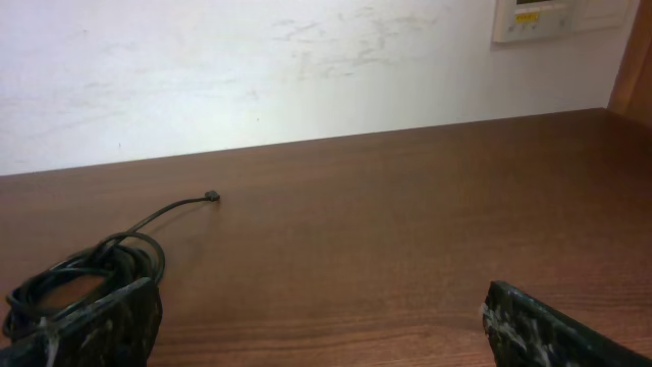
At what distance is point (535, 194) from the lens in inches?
16.24

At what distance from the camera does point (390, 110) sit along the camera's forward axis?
1.999 ft

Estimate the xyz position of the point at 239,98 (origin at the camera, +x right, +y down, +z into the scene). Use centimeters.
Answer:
(-14.7, -14.8, 58.3)

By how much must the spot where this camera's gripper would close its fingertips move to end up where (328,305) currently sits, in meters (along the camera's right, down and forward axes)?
(0.005, 0.077, 0.204)

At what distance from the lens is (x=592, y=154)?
48.3 centimetres

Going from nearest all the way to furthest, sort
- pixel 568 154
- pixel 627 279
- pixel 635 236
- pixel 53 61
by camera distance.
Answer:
1. pixel 627 279
2. pixel 635 236
3. pixel 568 154
4. pixel 53 61

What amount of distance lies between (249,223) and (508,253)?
0.29 meters

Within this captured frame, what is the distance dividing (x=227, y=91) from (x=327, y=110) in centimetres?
17.9

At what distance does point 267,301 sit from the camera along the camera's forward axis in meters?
0.31

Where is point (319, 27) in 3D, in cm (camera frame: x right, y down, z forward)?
(-0.6, -25.1, 53.4)

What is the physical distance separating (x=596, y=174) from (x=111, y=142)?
2.555 ft

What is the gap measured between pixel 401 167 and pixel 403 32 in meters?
0.23

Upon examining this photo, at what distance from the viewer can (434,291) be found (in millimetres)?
301

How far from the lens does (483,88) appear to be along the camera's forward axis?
598mm

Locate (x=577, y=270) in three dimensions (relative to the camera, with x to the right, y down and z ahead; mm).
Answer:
(236, 82, 305)

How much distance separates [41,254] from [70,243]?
32mm

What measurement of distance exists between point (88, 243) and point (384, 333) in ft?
1.26

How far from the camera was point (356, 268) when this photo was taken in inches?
13.22

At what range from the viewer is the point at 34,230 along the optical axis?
0.46 m

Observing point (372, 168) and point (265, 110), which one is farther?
point (265, 110)

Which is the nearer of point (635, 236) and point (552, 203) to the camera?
point (635, 236)

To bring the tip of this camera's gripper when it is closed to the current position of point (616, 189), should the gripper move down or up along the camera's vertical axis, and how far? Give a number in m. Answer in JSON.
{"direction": "up", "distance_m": 0.026}

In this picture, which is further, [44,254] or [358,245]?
[44,254]

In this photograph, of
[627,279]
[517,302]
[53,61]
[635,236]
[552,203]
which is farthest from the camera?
[53,61]

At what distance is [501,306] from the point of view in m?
0.09

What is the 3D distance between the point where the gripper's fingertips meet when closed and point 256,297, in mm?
242

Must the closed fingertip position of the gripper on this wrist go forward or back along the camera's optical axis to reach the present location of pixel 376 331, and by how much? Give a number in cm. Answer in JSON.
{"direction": "forward", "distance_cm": 17.7}
